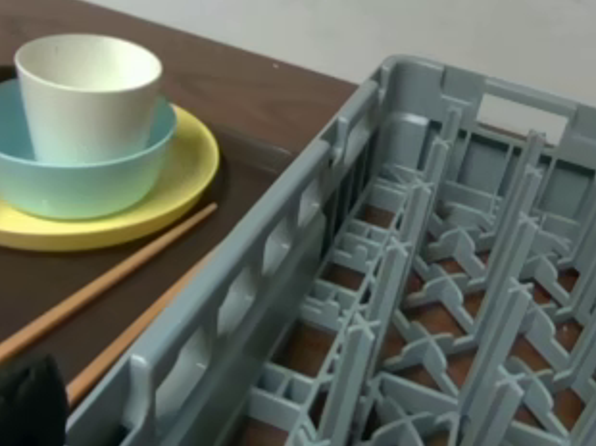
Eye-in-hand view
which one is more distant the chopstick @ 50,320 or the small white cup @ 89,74 The small white cup.
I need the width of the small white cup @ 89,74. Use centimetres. About 6.8 centimetres.
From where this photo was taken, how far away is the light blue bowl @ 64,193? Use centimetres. About 34.5 centimetres.
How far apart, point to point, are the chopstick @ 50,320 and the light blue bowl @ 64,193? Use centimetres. About 7.7 centimetres.
